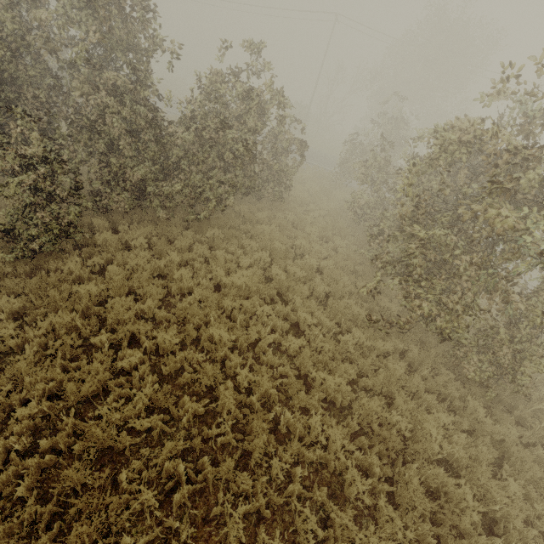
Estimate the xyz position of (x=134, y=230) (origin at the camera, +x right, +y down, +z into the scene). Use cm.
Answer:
(-443, -133, 877)

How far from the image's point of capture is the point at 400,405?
5.79m

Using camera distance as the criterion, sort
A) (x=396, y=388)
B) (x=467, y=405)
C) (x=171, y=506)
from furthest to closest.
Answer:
(x=467, y=405) > (x=396, y=388) > (x=171, y=506)

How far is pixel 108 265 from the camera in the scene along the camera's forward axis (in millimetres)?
7562

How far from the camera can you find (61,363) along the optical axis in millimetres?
4910

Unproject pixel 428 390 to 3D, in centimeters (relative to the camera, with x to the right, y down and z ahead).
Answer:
(395, 298, 684)

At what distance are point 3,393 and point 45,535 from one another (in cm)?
204

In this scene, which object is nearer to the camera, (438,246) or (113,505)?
(113,505)

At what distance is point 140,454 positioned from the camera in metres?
4.32

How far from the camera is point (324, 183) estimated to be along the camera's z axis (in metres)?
19.1

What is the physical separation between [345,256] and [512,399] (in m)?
6.53

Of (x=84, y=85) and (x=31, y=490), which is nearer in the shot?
(x=31, y=490)

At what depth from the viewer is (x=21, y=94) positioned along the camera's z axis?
23.7 ft

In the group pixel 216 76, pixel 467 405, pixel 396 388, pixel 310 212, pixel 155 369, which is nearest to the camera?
pixel 155 369

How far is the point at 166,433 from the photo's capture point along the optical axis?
15.3 ft

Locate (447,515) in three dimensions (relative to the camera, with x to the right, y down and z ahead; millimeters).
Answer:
(2790, 3872, 4324)

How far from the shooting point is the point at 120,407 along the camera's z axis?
4.70m

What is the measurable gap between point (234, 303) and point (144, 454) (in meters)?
3.41

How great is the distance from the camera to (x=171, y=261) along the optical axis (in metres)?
8.00

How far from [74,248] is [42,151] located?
2.95 metres

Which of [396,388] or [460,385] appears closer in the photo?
[396,388]

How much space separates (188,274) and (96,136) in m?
4.86

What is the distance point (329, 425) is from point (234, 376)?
7.02 ft
